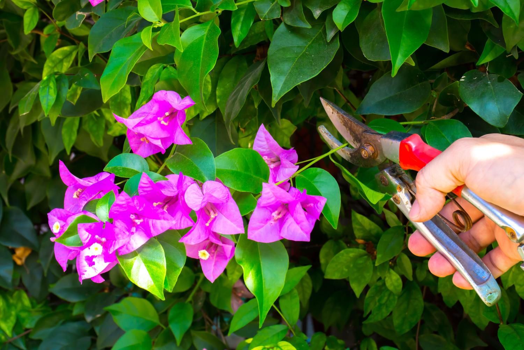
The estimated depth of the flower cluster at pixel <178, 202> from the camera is 388 millimetres.
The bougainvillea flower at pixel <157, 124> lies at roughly 405 millimetres from the camera.
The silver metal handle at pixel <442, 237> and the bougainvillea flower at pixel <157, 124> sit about 177 millimetres from each other.
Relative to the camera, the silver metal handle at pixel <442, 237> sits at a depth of 404 millimetres.
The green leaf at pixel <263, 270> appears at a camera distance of 393 millimetres.
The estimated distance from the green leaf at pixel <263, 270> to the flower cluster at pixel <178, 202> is 61 millimetres.
